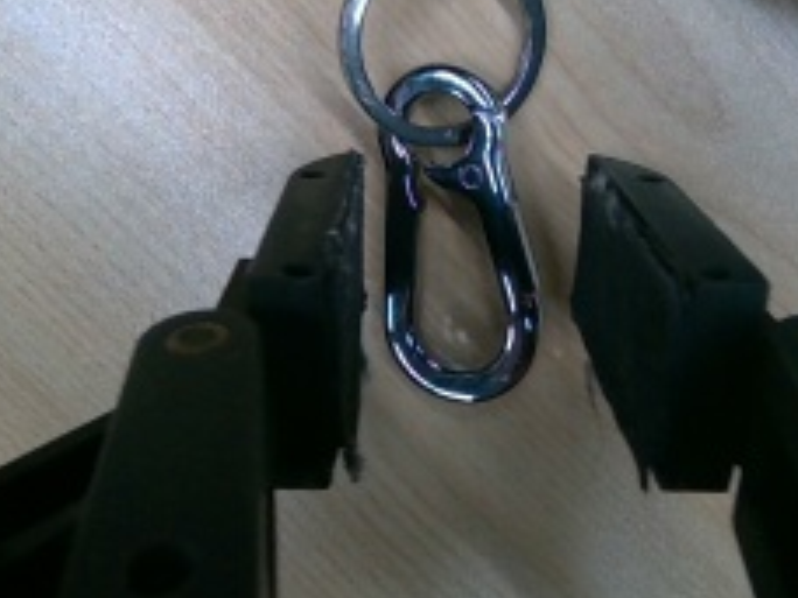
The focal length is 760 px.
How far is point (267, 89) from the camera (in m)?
0.115
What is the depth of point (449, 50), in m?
0.112
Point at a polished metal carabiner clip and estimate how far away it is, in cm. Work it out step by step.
Pixel: (477, 176)
Edges: (453, 67), (465, 399)
Size in the image = √((465 - 453)² + (399 - 67)²) = 332 px
Real size ≈ 5.0 cm
Depth = focal length × real size / size in the image = 760 × 5.0 / 332 = 11.4 cm
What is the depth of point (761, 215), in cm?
11.3
